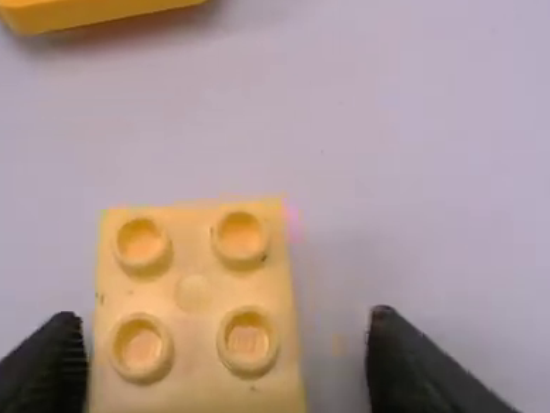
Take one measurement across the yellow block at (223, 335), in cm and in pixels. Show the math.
True span ~ 3.1 cm
Edges: (94, 335), (296, 335)
Span in pixels = 296 - 94 = 202 px
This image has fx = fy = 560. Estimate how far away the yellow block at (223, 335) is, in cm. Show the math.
Depth = focal length * true span / span in pixels = 560 * 3.1 / 202 = 8.6 cm
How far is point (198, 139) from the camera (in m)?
0.127
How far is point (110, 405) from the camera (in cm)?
8.0
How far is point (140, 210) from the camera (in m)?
0.095
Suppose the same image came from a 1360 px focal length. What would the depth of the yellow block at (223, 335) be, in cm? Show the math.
Depth = focal length * true span / span in pixels = 1360 * 3.1 / 202 = 20.9 cm
